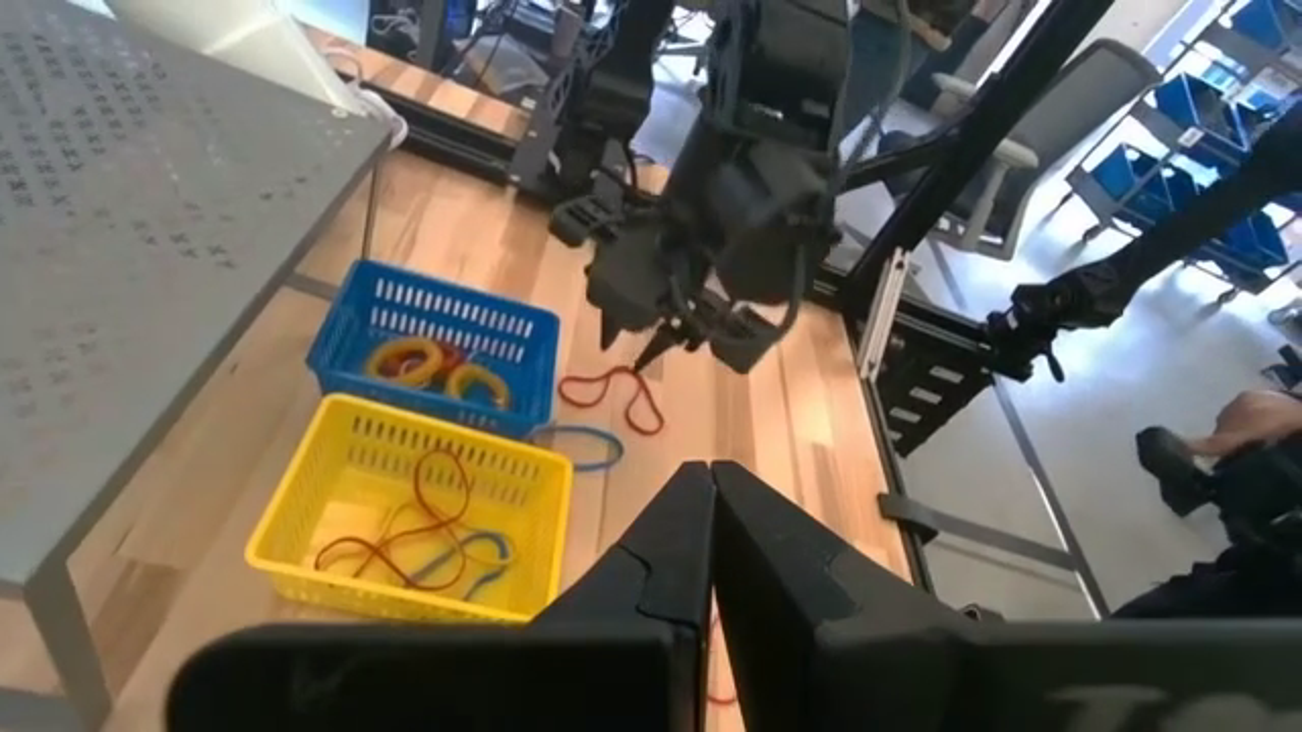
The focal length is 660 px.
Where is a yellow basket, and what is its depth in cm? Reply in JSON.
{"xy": [346, 484], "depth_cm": 40.8}
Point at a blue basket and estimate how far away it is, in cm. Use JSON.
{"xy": [395, 303], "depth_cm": 48.9}
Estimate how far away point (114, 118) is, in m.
0.330
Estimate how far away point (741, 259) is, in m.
0.357
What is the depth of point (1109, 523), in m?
2.377
